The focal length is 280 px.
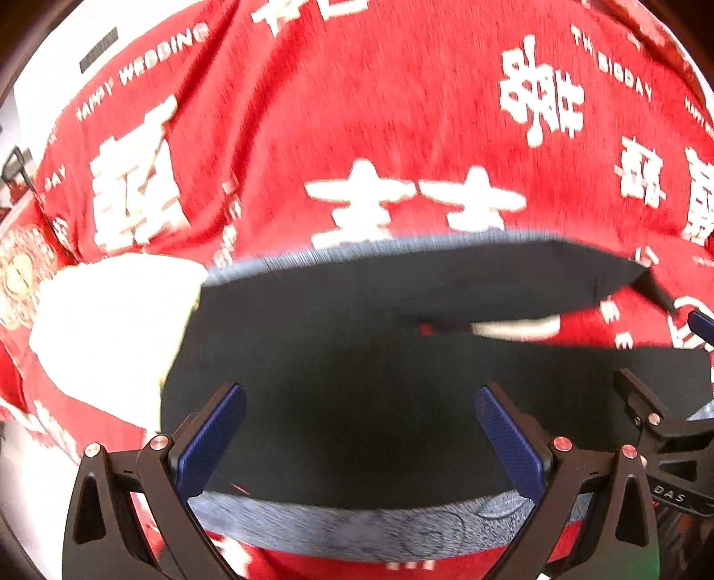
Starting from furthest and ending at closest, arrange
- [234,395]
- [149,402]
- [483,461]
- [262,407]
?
[149,402], [262,407], [483,461], [234,395]

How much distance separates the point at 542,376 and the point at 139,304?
0.544 m

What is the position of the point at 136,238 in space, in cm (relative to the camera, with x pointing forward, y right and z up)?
(47.9, -52.5, 15.4)

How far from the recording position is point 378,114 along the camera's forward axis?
13.47 inches

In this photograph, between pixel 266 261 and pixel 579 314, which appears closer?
pixel 579 314

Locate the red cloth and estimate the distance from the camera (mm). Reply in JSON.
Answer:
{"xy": [357, 112], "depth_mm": 345}

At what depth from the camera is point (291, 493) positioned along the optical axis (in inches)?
7.25

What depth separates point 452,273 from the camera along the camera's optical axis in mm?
302

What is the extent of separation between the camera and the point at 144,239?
483 mm

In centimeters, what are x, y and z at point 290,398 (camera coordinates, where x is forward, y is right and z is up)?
(22.7, -6.0, -8.3)

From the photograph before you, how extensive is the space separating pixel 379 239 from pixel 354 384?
23.7cm

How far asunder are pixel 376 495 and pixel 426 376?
0.111 meters

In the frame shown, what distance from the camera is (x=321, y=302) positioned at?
0.294 meters

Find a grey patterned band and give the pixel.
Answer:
(357,522)

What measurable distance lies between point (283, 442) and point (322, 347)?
0.315ft

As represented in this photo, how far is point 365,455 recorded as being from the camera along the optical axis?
0.645 ft

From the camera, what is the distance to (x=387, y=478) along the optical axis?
18.6cm

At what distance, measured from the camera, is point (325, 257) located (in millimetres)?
356

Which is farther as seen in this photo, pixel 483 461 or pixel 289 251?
pixel 289 251
